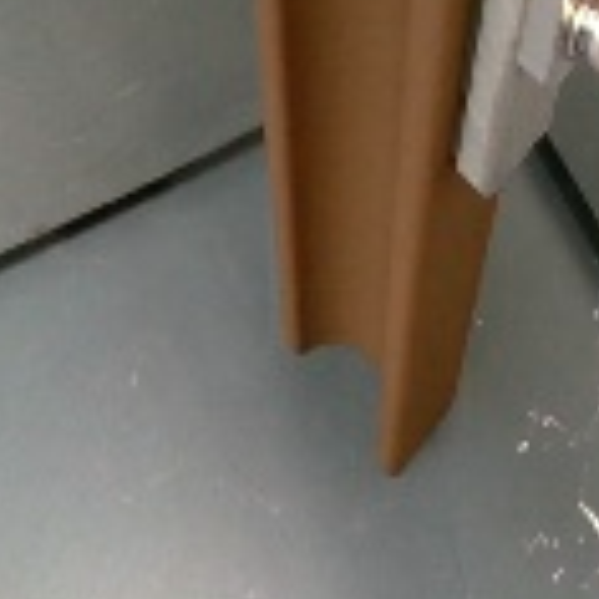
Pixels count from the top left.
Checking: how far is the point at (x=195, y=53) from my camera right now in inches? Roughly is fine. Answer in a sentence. Along the camera's viewing axis, the point at (x=195, y=53) is 10 in out.
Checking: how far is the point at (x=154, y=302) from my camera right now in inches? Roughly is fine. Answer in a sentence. Along the camera's viewing axis, the point at (x=154, y=302) is 10 in out.
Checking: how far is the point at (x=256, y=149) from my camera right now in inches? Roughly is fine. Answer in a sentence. Along the camera's viewing axis, the point at (x=256, y=149) is 11 in out.
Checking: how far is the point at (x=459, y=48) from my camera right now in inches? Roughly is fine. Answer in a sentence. Along the camera's viewing axis, the point at (x=459, y=48) is 5 in out.
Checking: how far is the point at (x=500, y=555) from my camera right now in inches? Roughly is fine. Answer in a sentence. Along the camera's viewing axis, the point at (x=500, y=555) is 9 in out.
